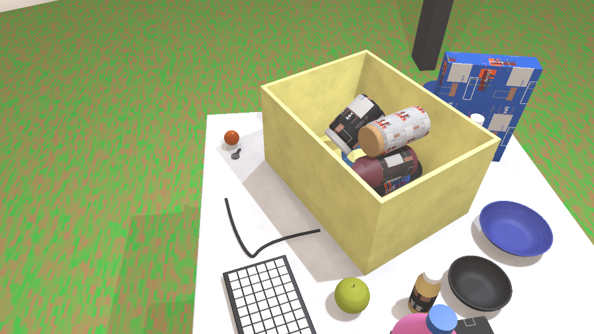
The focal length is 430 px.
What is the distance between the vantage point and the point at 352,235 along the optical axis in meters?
0.825

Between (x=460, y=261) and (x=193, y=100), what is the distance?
1.992 meters

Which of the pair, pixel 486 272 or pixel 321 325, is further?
pixel 486 272

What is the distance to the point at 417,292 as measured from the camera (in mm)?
748

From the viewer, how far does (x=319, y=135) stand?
1.135 m

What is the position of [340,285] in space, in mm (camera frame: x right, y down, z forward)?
(79, 215, 773)

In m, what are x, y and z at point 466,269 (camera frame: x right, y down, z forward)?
(0.337, 0.204, 0.846)

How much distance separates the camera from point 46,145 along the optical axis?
220.7 cm

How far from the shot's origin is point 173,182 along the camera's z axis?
202.7 centimetres

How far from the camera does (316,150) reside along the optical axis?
0.818 metres

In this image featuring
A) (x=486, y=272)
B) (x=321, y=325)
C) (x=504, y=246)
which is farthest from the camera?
(x=504, y=246)

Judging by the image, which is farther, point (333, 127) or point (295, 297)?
point (333, 127)

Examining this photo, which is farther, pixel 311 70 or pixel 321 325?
pixel 311 70

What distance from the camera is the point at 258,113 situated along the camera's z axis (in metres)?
1.219

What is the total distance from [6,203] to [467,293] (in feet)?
6.505

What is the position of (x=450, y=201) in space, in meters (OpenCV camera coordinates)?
(0.311, 0.070, 0.860)

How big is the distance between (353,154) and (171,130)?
147.5 centimetres

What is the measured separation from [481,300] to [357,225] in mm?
278

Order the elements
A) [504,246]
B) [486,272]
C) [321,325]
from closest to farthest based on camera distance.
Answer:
[321,325] → [486,272] → [504,246]

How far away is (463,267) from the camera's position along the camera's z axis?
2.775ft

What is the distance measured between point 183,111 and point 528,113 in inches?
77.72

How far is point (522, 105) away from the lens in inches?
37.81

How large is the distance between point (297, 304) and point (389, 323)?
6.75 inches
